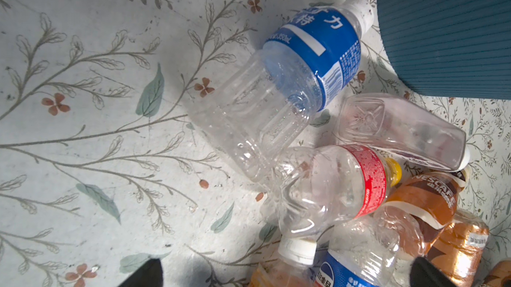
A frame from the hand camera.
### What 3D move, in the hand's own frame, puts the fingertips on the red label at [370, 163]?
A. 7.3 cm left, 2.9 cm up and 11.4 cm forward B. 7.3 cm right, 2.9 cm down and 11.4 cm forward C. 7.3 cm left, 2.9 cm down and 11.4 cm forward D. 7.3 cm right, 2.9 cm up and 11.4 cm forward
B

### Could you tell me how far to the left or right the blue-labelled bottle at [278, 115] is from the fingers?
0.2 cm left

